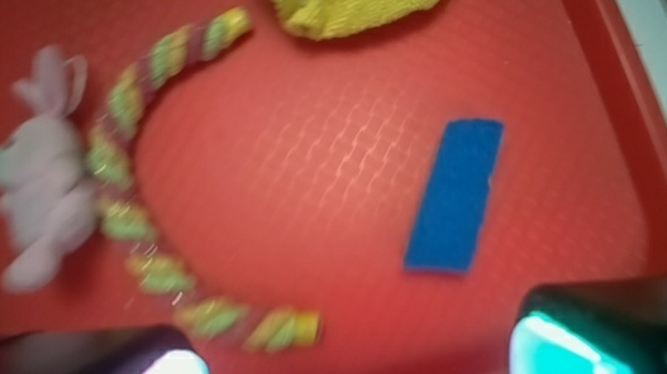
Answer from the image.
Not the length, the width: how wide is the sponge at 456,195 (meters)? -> 0.027 meters
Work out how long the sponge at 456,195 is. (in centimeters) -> 7.0 centimeters
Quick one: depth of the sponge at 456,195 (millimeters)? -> 180 millimeters
